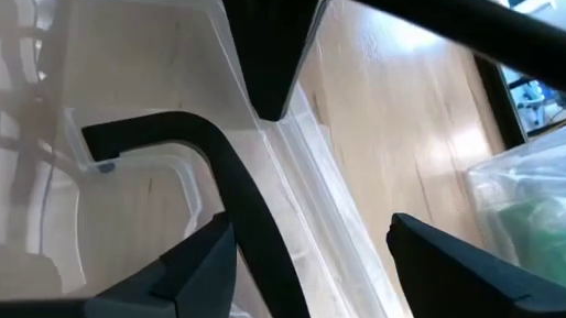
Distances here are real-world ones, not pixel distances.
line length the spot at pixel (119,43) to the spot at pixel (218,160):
5.6 centimeters
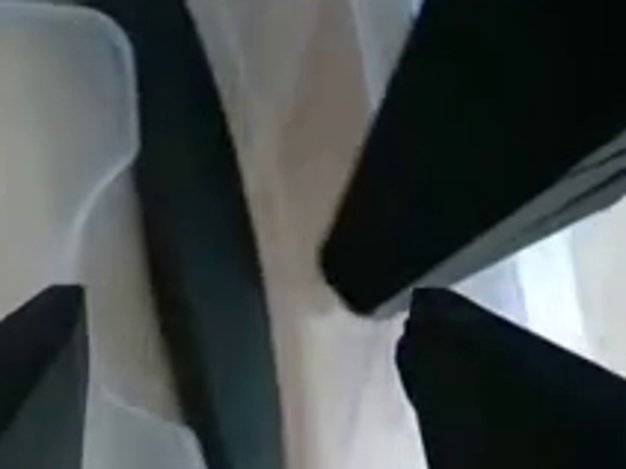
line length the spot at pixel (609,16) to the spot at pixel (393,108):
2.9 centimeters
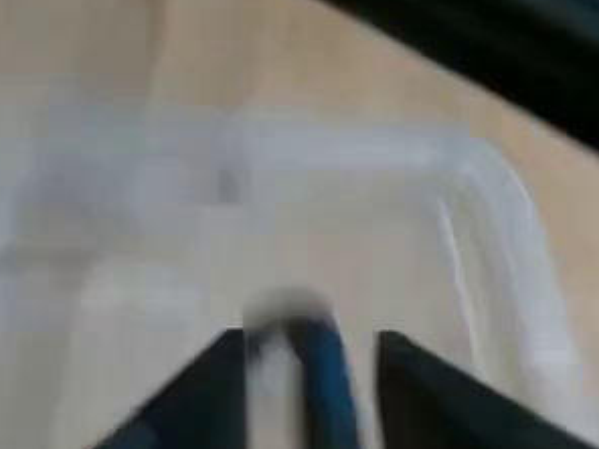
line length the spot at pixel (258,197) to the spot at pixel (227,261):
2.9 centimeters
